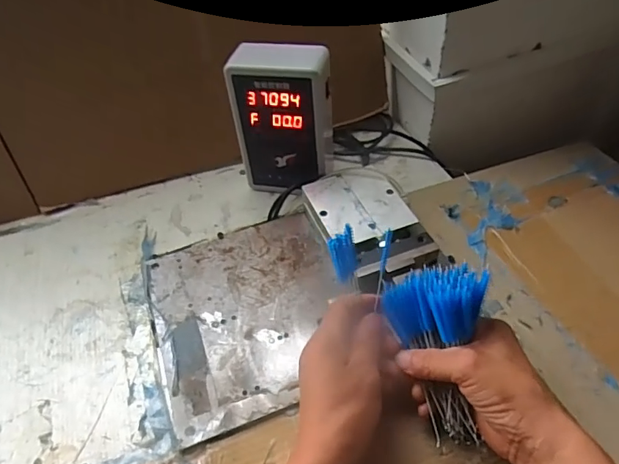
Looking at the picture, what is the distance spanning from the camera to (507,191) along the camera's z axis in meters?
0.604

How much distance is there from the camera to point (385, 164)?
0.666m

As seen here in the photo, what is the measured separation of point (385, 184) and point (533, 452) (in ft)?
1.031

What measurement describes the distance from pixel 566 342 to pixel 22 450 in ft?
1.669

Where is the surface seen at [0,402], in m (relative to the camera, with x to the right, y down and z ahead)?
(-0.297, 0.163, 0.453)

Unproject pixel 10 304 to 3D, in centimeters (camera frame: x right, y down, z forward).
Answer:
(-34.1, 8.3, 53.7)

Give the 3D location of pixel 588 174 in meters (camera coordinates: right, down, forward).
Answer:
(0.366, -0.075, 0.619)

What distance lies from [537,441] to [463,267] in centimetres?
13.6

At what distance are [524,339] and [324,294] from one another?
200mm

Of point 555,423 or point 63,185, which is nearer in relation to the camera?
point 555,423

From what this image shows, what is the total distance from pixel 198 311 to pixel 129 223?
19.2 cm

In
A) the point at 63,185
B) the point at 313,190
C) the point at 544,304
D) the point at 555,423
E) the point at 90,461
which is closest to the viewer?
the point at 555,423

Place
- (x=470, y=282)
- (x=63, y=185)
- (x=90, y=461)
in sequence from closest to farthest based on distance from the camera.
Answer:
1. (x=470, y=282)
2. (x=90, y=461)
3. (x=63, y=185)

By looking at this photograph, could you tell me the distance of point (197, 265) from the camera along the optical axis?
54.0 centimetres

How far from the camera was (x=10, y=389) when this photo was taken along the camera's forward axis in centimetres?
46.1

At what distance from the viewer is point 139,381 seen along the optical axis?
458 mm

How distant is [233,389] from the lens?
43.3 centimetres

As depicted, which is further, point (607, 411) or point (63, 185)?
point (63, 185)

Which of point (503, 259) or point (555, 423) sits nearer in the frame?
point (555, 423)

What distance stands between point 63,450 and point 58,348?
0.113m

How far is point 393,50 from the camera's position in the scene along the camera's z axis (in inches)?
26.19

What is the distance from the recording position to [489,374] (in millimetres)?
343

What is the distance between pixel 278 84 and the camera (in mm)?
514
